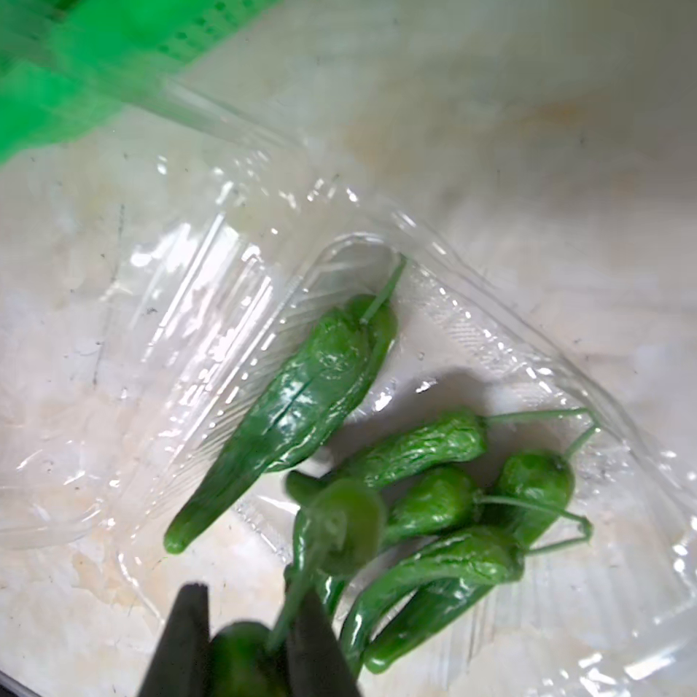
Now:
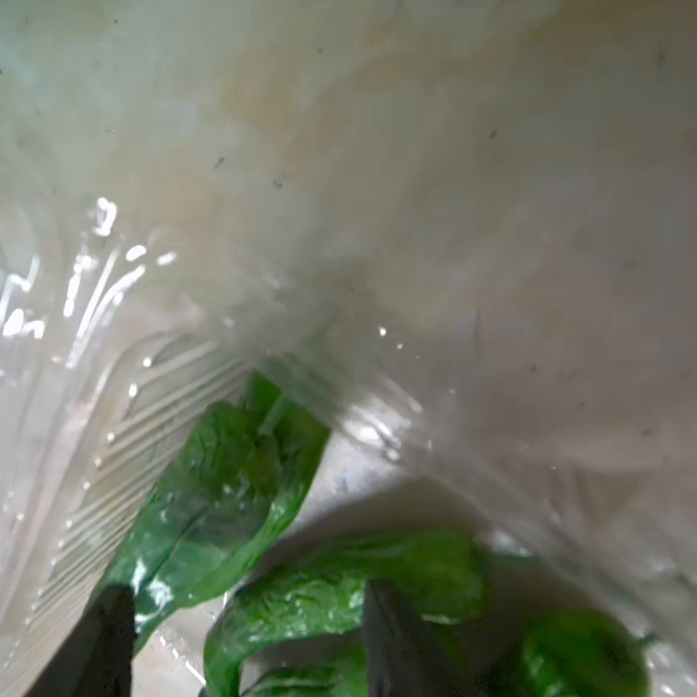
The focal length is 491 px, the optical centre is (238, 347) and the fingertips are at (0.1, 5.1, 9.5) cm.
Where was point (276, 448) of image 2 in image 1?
[367, 333]
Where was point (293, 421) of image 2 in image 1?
[379, 317]
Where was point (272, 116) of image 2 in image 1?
[370, 152]
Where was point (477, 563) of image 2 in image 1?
[480, 423]
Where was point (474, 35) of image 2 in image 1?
[490, 119]
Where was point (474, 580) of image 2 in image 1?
[478, 434]
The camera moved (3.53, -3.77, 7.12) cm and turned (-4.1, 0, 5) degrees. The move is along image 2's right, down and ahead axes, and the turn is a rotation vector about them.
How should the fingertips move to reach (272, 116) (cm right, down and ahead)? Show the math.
Same point in image 1: (370, 152)
Lens distortion: small
Without the rotation = (370, 152) rotated by (4.1, 0, -5) degrees = (355, 99)
Shift in x = 355 − 272 = 83 px
Pixels from centre = 355 − 238 = 117 px
Depth = (focal length × move right − pixels from centre × move ahead) ÷ shift = (491 × 3.53 − 117 × 7.12) ÷ 83 = (1733.23 − 833.04) ÷ 83 = 900.19 ÷ 83 = 10.8 cm
Right of the camera ≈ 0.7 cm
Down from the camera ≈ -4.7 cm
From the fingertips = (right, down, depth) − fingertips = (0.7, -4.7, 10.8) − (0.1, 5.1, 9.5) = (0.6, -9.8, 1.3) cm
If I closed now, would that point be between the fingertips? no
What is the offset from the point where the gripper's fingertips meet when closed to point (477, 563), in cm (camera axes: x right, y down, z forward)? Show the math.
Same point in image 1: (480, 423)
Lens distortion: small
Without the rotation = (480, 423) rotated by (4.1, 0, -5) degrees = (482, 366)
Shift in y = 366 − 563 = -197 px
Pixels from centre = 366 − 347 = 19 px
Depth = (focal length × move down − pixels from centre × move ahead) ÷ shift = (491 × (-3.77) − 19 × 7.12) ÷ (-197) = (-1851.07 − 135.28) ÷ (-197) = -1986.35 ÷ (-197) = 10.1 cm
Right of the camera ≈ 4.9 cm
Down from the camera ≈ 4.2 cm
From the fingertips = (right, down, depth) − fingertips = (4.9, 4.2, 10.1) − (0.1, 5.1, 9.5) = (4.8, -0.9, 0.6) cm
If I closed now, would that point be between the fingertips? maybe
